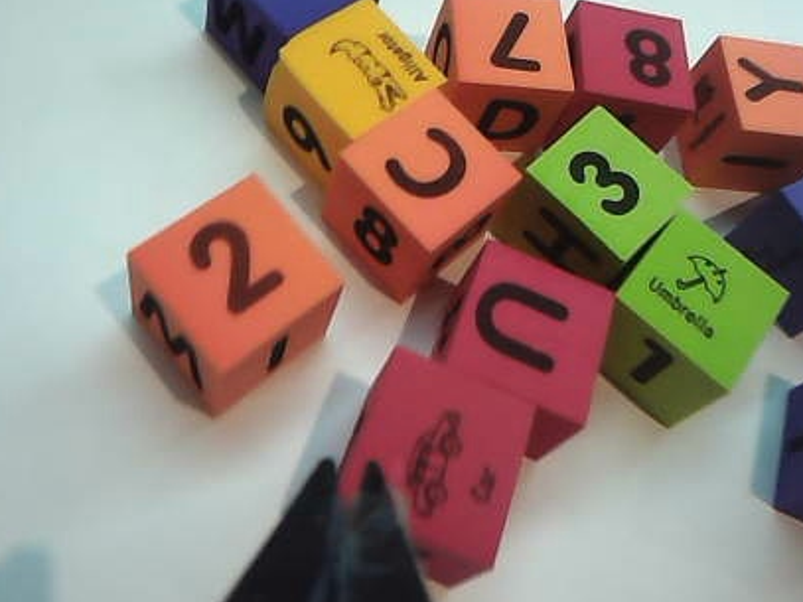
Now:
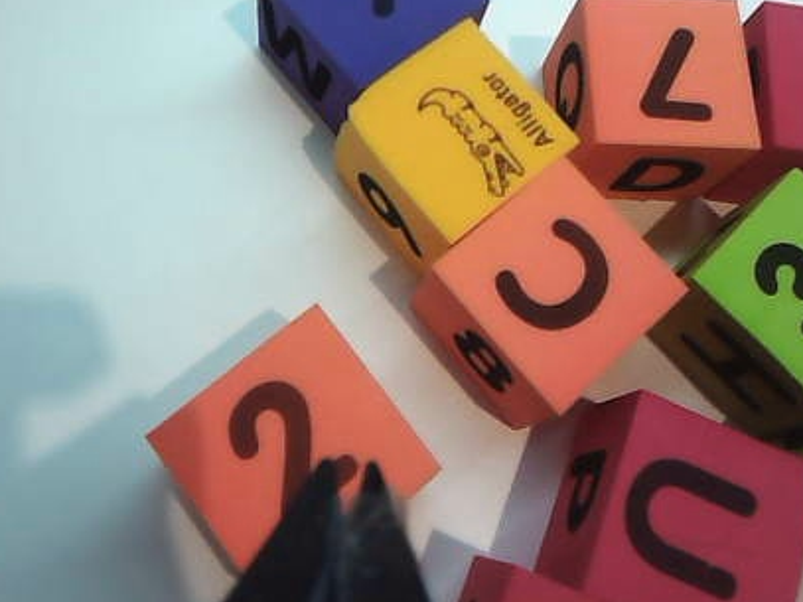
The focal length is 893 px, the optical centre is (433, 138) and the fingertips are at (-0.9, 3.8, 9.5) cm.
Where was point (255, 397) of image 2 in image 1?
[208, 231]
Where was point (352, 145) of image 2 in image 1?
[280, 79]
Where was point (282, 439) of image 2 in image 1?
[228, 258]
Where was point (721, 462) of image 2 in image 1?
[543, 286]
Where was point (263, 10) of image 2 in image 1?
out of view
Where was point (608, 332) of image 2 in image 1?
[466, 202]
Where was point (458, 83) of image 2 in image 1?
[360, 37]
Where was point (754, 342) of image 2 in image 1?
[568, 213]
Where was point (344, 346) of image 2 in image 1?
[274, 201]
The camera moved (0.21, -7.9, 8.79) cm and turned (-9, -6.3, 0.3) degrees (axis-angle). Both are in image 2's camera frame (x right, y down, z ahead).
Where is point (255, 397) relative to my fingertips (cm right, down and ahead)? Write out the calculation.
Match in image 1: (208, 231)
Lens distortion: small
Without the rotation = (208, 231) rotated by (9, 6.3, -0.3) degrees = (311, 91)
Shift in y = 91 - 397 = -306 px
Pixels from centre = 91 - 138 = -47 px
Depth = (focal length · move down - pixels from centre · move ahead) / shift = (893 · (-7.9) - (-47) · 8.79) / (-306) = (-7054.7 - (-413.13)) / (-306) = -6641.57 / (-306) = 21.7 cm
Right of the camera = (x - centre x) · depth / focal length = (255 - 433) · 21.7 / 893 = -4.3 cm
Down from the camera = (y - centre y) · depth / focal length = (397 - 138) · 21.7 / 893 = 6.3 cm
Offset = (right, down, depth) - fingertips = (-4.3, 6.3, 21.7) - (-0.9, 3.8, 9.5) = (-3.4, 2.5, 12.2) cm
Between the fingers? no
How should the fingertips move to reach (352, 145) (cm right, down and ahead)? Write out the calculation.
Match in image 1: (280, 79)
Lens distortion: small
Without the rotation = (280, 79) rotated by (9, 6.3, -0.3) degrees = (377, -62)
Shift in y = -62 - 145 = -207 px
Pixels from centre = -62 - 138 = -200 px
Depth = (focal length · move down - pixels from centre · move ahead) / shift = (893 · (-7.9) - (-200) · 8.79) / (-207) = (-7054.7 - (-1758)) / (-207) = -5296.7 / (-207) = 25.6 cm
Right of the camera = (x - centre x) · depth / focal length = (352 - 433) · 25.6 / 893 = -2.3 cm
Down from the camera = (y - centre y) · depth / focal length = (145 - 138) · 25.6 / 893 = 0.2 cm
Offset = (right, down, depth) - fingertips = (-2.3, 0.2, 25.6) - (-0.9, 3.8, 9.5) = (-1.4, -3.6, 16.1) cm
Between the fingers? no
